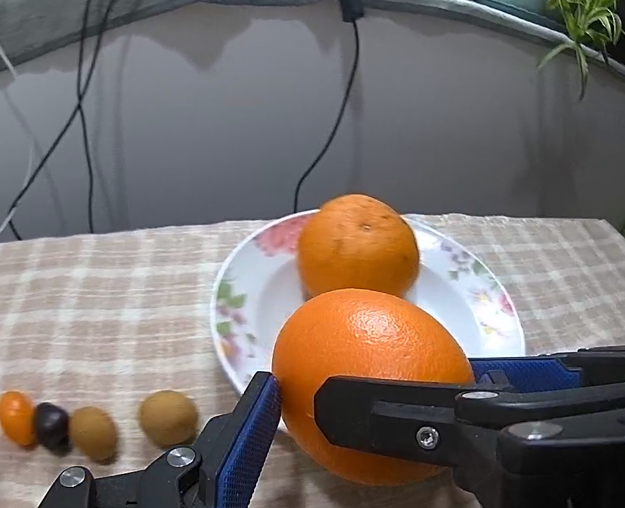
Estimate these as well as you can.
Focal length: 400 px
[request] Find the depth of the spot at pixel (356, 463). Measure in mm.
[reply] 104 millimetres.
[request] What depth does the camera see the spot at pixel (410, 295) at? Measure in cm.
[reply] 25.3 centimetres.
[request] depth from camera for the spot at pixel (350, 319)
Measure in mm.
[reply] 118 millimetres.
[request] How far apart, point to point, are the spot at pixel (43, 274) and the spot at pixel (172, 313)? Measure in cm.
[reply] 11.5 centimetres.
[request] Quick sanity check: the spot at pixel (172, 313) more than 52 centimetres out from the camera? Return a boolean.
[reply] False
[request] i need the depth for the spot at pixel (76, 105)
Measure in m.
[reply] 0.342 metres.
